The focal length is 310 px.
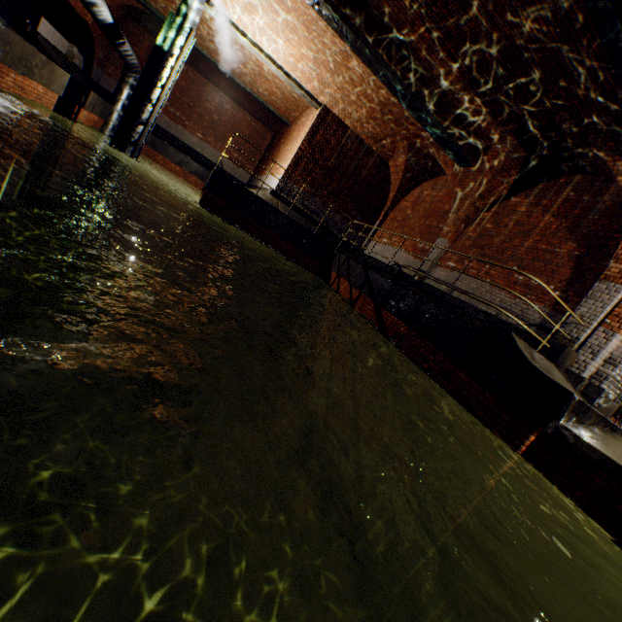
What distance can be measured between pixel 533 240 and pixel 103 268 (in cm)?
1357

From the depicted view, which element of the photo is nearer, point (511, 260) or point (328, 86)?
point (511, 260)

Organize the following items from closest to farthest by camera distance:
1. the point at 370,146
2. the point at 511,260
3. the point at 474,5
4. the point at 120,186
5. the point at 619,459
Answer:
the point at 619,459 → the point at 474,5 → the point at 511,260 → the point at 120,186 → the point at 370,146

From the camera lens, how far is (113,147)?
10.5m

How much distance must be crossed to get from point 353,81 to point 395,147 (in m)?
3.22

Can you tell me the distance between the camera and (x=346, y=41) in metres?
7.68

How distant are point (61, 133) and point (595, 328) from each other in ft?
53.9

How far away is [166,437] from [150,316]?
451 cm

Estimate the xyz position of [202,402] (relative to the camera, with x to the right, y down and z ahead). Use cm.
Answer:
(-280, 237, 803)

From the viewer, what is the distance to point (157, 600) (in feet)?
13.6

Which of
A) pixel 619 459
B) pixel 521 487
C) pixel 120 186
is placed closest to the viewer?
pixel 619 459

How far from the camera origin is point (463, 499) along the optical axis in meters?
4.78

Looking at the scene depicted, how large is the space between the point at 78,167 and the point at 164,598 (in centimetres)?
1612

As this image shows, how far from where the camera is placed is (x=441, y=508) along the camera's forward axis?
4.96 metres

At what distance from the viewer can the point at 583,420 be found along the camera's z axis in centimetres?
451

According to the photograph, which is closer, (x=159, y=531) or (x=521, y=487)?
(x=521, y=487)

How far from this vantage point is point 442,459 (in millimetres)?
5289

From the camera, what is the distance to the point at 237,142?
803 inches

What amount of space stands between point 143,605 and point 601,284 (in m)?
9.42

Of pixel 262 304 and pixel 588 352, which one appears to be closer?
pixel 588 352

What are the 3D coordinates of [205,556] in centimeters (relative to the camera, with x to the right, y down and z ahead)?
(-164, 381, 482)

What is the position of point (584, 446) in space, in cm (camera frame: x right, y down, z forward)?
(353, 175, 401)

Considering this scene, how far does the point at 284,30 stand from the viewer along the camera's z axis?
9711 millimetres
